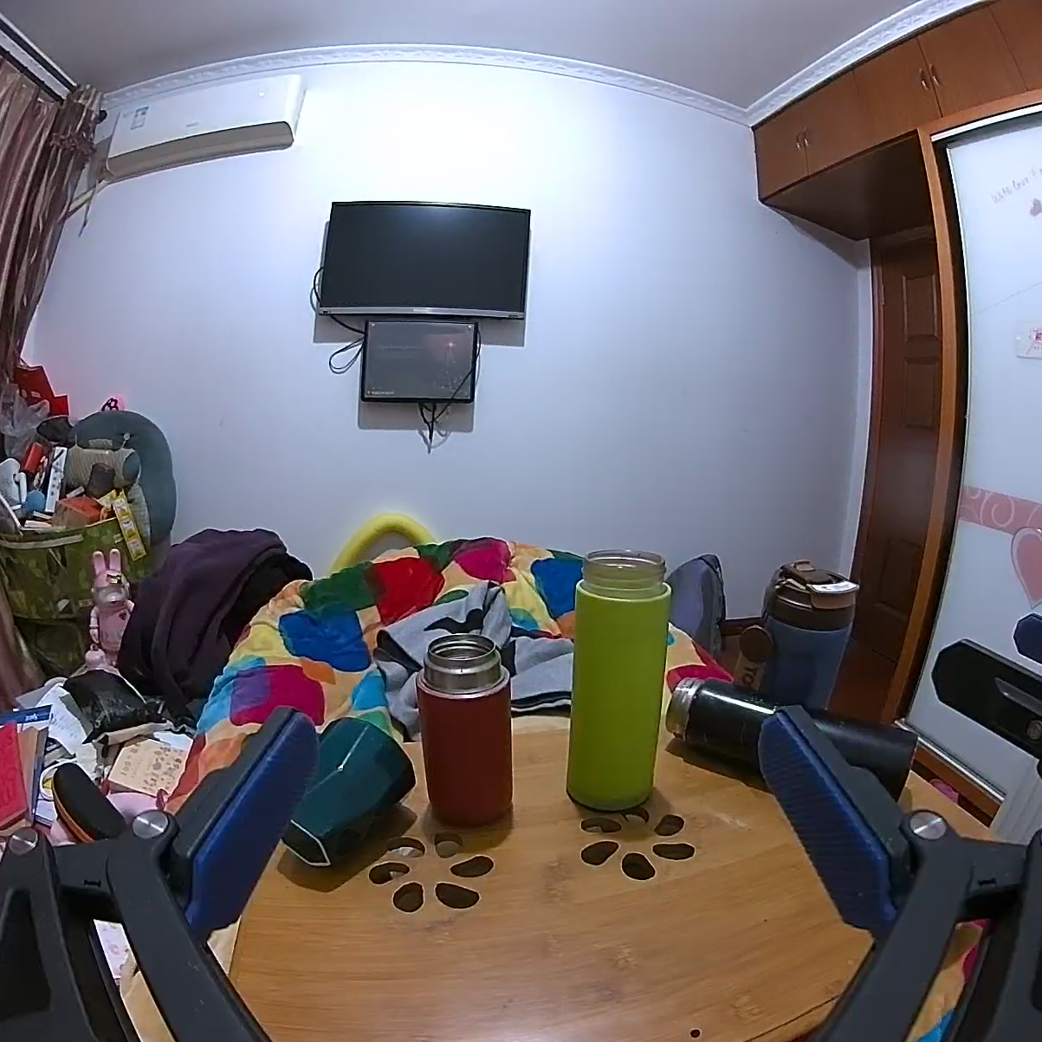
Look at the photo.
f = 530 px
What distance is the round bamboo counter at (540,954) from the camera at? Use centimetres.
About 23.0 centimetres.

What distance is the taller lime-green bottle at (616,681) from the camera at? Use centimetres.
About 33.4 centimetres.

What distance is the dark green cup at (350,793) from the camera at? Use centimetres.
About 29.0 centimetres.

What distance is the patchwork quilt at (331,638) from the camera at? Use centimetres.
About 86.2 centimetres.

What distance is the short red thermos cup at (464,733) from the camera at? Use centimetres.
About 31.6 centimetres.

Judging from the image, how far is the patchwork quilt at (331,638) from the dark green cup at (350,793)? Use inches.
About 24.5 inches.

